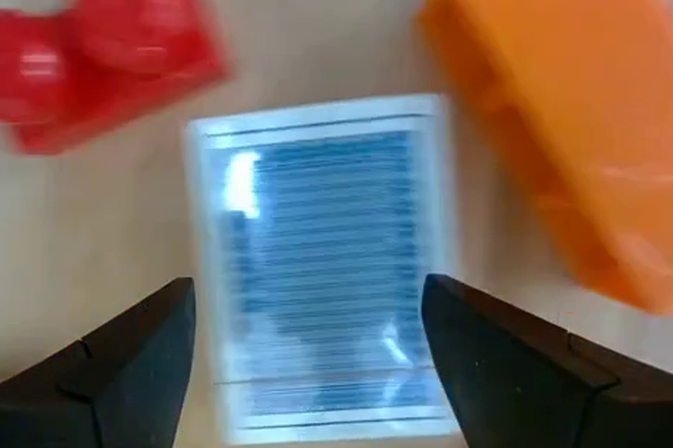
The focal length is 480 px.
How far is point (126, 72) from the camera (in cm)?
11.4
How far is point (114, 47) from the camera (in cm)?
10.8
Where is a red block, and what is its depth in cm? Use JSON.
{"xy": [89, 64], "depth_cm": 11.6}
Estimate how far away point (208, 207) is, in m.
0.127
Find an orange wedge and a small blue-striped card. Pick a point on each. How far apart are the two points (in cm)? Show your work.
Orange wedge: pixel (584, 137), depth ~ 10.6 cm
Small blue-striped card: pixel (321, 260), depth ~ 12.6 cm
Offset in the image plane ~ 6.4 cm
Depth offset = 12.6 - 10.6 = 2.0 cm
Distance = sqrt(offset in the image plane**2 + depth offset**2) = sqrt(6.4**2 + 2.0**2) = 6.7 cm
